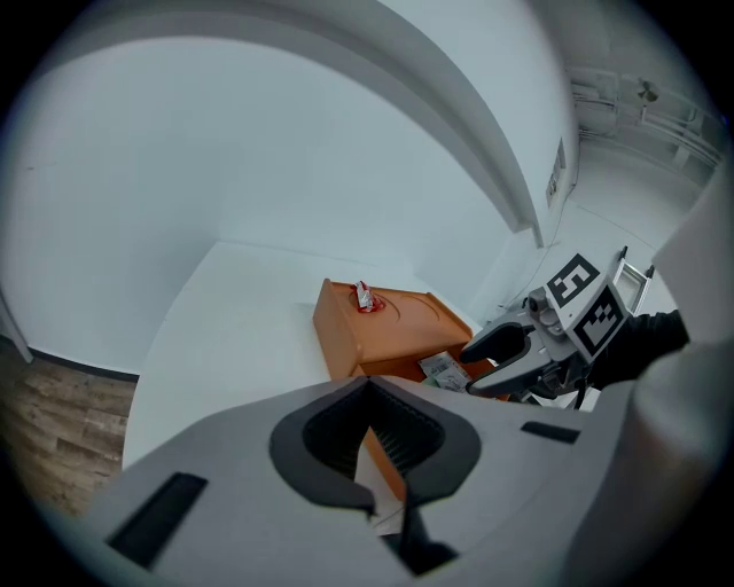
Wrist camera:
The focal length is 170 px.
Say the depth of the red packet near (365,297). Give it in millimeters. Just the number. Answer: 235
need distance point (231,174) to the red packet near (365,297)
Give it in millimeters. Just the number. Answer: 482
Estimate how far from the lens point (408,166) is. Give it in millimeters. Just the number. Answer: 539
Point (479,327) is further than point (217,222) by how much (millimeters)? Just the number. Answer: 180
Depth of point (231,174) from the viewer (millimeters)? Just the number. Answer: 329
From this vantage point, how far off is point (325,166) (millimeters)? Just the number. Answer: 433
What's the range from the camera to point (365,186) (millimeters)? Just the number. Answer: 519
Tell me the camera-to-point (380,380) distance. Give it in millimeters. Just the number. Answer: 99
